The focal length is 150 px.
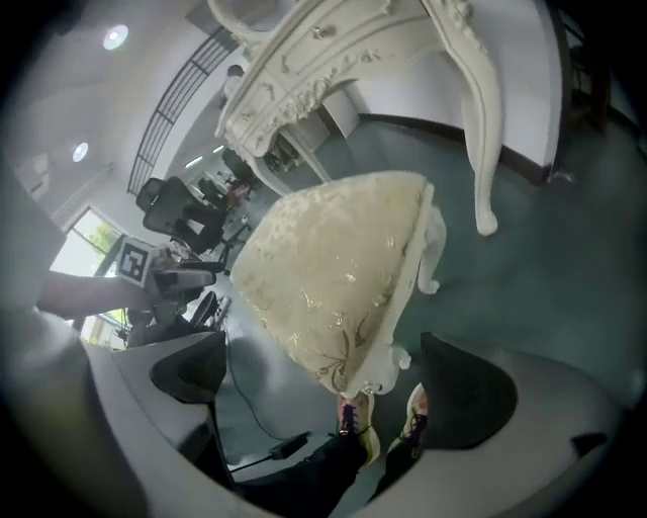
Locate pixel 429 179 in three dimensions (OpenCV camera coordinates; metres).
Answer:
(0.566, -0.417, 0.670)

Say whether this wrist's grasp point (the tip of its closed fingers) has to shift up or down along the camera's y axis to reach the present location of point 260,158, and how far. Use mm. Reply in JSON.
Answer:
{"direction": "up", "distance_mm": 561}

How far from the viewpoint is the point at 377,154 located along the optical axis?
102.8 cm

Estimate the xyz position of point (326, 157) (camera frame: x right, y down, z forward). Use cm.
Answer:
(3.4, -115.7, 158.2)

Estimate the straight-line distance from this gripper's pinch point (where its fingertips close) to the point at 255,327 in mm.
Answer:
916

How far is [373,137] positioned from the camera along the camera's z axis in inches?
47.67

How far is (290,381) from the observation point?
546 mm

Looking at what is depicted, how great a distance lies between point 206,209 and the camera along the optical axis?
123.0 centimetres

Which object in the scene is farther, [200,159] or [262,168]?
[200,159]

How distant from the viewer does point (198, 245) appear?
1230 millimetres

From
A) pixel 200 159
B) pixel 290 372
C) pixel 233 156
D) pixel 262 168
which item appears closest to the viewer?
pixel 290 372

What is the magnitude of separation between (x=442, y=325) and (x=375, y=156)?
3.890ft

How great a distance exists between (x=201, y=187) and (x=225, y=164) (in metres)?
0.826

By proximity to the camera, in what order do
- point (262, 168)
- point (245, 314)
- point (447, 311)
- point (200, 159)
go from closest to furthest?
point (447, 311) → point (262, 168) → point (245, 314) → point (200, 159)

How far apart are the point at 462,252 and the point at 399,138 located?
1.069 meters

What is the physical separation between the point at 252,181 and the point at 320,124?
1.995m

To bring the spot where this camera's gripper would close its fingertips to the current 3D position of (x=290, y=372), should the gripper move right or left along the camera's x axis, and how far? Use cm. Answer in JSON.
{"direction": "left", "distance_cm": 13.5}

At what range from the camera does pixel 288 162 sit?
210.7 cm

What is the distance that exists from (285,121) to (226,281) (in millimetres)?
1505

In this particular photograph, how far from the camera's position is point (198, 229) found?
1181mm

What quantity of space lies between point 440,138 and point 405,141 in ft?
0.866

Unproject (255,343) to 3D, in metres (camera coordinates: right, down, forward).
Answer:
(-0.389, 0.493, 0.770)

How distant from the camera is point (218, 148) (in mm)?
3881

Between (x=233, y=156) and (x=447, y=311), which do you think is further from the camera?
(x=233, y=156)

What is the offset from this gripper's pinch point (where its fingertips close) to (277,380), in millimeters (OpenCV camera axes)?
(-202, 513, 469)

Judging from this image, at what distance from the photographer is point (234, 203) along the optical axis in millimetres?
3568
